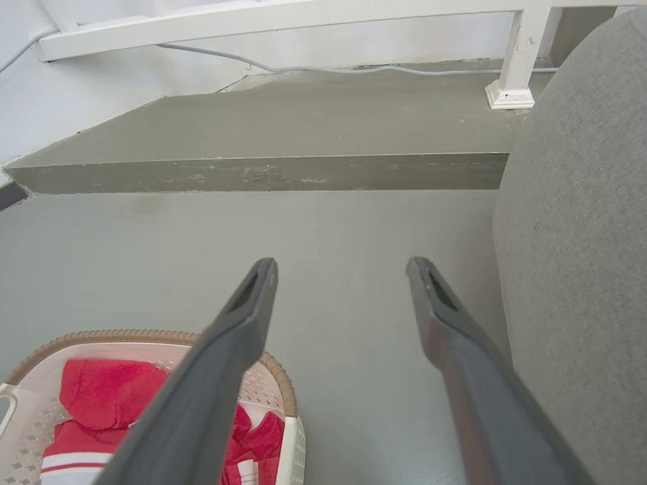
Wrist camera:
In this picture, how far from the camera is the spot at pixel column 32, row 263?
about 23.8in

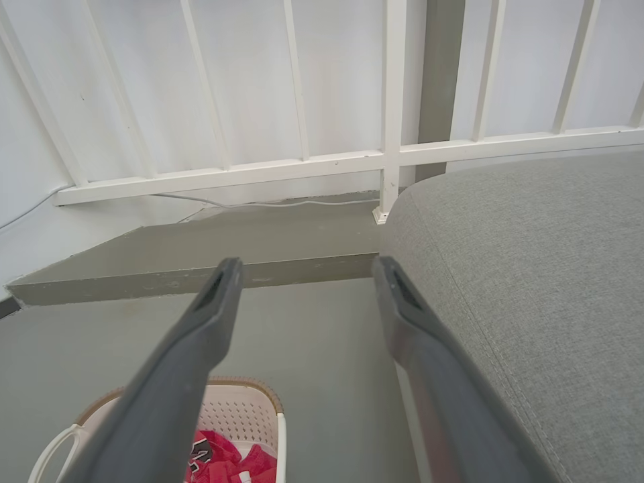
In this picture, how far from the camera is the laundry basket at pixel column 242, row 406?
about 18.0in

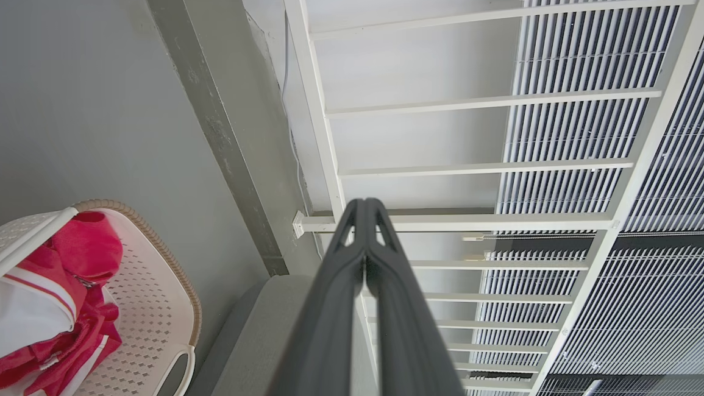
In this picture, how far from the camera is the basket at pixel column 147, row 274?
about 17.5in

